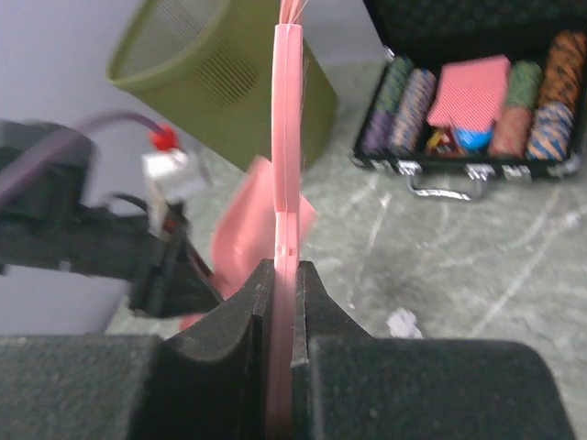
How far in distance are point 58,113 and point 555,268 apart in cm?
82.1

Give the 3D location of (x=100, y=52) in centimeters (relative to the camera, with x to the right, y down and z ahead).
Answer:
(-37.2, -32.2, 76.8)

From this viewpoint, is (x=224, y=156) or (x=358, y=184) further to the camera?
(x=224, y=156)

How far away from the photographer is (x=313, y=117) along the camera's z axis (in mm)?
668

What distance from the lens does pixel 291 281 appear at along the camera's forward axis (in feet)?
0.422

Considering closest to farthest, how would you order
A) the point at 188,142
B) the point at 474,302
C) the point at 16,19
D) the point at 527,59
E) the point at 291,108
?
the point at 291,108 < the point at 474,302 < the point at 527,59 < the point at 16,19 < the point at 188,142

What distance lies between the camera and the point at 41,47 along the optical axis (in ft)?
2.288

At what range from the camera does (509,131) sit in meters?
0.482

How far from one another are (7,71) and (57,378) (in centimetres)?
82.7

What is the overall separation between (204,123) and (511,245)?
459mm

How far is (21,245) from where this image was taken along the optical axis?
1.014 feet

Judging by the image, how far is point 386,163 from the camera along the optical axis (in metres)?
0.574

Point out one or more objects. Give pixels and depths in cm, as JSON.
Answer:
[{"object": "pink brush", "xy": [286, 137], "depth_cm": 13.7}]

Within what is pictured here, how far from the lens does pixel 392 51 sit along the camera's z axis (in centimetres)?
65.5

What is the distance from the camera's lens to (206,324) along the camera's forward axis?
8.6cm

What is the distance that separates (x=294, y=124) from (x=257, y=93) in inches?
17.87

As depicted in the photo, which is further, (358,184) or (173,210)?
(358,184)

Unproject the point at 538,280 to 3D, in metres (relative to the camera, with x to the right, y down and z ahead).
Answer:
(0.273, 0.067, 0.433)
